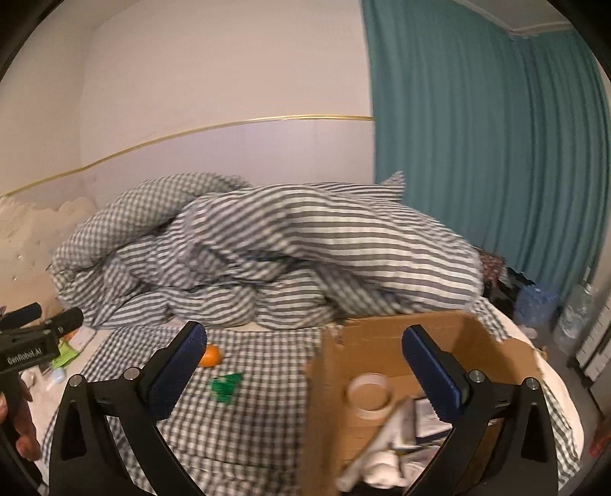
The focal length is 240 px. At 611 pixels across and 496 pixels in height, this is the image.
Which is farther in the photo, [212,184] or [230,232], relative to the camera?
[212,184]

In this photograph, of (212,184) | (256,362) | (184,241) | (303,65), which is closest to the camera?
(256,362)

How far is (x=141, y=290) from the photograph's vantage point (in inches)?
23.22

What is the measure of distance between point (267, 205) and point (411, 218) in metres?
0.301

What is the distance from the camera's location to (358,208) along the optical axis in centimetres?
40.0

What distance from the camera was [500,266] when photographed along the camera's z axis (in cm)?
149.8

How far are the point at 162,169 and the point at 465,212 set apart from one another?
215.6 cm

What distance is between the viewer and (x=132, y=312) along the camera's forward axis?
0.522 meters

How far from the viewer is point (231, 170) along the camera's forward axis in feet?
4.109

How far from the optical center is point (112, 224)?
1.441 feet

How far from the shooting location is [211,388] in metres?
0.388

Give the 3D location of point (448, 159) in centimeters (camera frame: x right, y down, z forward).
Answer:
(98.6, -66.5, 131.5)

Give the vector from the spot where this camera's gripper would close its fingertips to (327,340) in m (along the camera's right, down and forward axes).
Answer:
(0.029, 0.082, 0.186)

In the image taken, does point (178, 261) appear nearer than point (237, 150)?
Yes

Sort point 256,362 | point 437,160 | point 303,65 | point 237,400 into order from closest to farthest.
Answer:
1. point 237,400
2. point 256,362
3. point 303,65
4. point 437,160

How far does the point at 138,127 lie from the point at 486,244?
9.239ft

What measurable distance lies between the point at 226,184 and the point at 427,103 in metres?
1.364

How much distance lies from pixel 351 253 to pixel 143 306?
22.21 inches

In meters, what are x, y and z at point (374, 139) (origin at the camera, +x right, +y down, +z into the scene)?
(0.396, -0.669, 1.202)

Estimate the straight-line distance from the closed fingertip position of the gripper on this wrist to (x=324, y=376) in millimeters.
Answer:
170

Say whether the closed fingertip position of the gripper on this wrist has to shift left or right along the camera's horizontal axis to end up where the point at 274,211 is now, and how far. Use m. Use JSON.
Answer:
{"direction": "left", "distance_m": 0.059}

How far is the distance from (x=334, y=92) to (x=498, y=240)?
1.826m

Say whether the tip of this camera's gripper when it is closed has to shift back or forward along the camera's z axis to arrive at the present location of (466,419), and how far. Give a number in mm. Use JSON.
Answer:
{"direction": "back", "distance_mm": 84}

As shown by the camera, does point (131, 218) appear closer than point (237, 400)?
No

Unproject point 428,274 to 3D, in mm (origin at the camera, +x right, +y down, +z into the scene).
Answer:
(193, 29, 336)

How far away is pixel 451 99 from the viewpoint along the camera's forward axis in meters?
1.111

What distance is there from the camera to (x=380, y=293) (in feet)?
1.286
